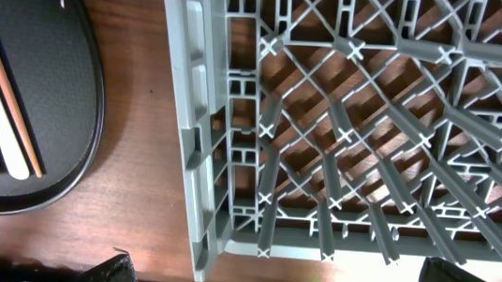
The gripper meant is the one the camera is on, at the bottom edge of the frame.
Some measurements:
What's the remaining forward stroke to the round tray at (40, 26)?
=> Around 0.232 meters.
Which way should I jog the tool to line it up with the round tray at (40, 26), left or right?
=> Left.
